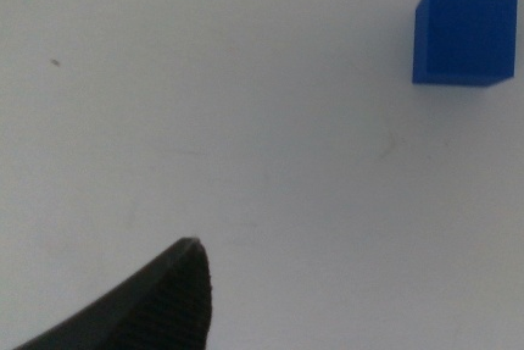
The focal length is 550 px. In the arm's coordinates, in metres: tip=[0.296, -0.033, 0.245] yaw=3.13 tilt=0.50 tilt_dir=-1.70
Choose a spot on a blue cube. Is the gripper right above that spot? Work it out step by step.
Blue cube: pixel (466, 35)
Where the gripper would land: (337, 238)
Error right in the picture ≈ 0.068 m
Error up in the picture ≈ 0.110 m
Picture right, in the arm's axes = (cos(yaw), sin(yaw)) = (cos(3.13), sin(3.13)) = (-1.000, 0.012)
Picture up, in the arm's axes = (-sin(yaw), cos(yaw)) = (-0.012, -1.000)
Move = error right × picture right + error up × picture up = 0.068 × (-1.000, 0.012) + 0.110 × (-0.012, -1.000) = (-0.069, -0.109) m
Goal = tip + move = (0.296, -0.033) + (-0.069, -0.109) = (0.227, -0.142) m
Distance to move = √((-0.069)² + (-0.109)²) = 0.129 m
Lined up (within 0.02 m)? 0.129 ≥ 0.02, so no
